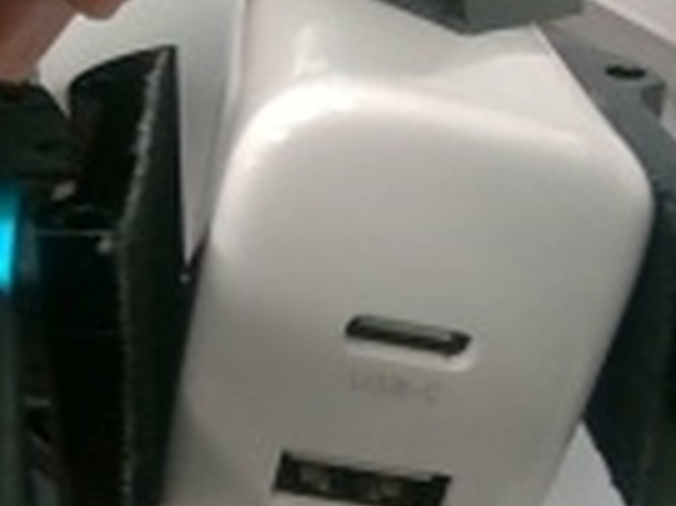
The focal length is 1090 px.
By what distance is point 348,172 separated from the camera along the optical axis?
0.274 feet

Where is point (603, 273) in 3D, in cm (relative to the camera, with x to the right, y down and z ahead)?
(2.1, 0.1, 8.7)

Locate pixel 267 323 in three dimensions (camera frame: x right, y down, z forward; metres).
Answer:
(-0.006, 0.006, 0.088)

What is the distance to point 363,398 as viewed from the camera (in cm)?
9.1

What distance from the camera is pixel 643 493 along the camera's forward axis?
9.5 centimetres

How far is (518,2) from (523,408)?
39 millimetres

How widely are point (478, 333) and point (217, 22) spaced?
239 millimetres

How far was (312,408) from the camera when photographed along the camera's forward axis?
92 millimetres

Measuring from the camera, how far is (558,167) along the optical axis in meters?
0.084

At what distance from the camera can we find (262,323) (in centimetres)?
8.8

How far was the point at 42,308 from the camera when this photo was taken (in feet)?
0.280

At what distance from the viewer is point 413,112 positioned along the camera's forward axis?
0.083 meters

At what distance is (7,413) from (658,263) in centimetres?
5.1

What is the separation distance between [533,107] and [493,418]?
2.6 cm

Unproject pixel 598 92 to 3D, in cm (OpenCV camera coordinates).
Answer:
(2.6, -1.6, 11.0)

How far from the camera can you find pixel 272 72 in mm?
89
